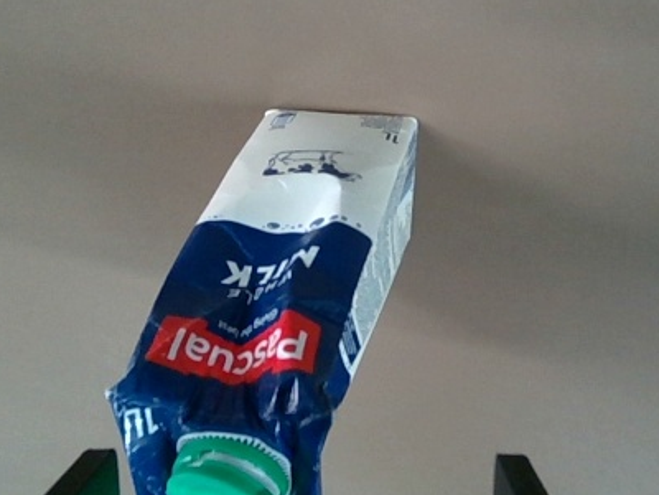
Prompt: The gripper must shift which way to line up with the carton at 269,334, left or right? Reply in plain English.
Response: To line up with the carton at 269,334, the gripper must shift left.

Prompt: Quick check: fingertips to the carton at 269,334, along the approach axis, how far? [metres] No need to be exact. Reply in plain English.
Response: The axial distance from the jaws to the carton at 269,334 is 0.02 metres.

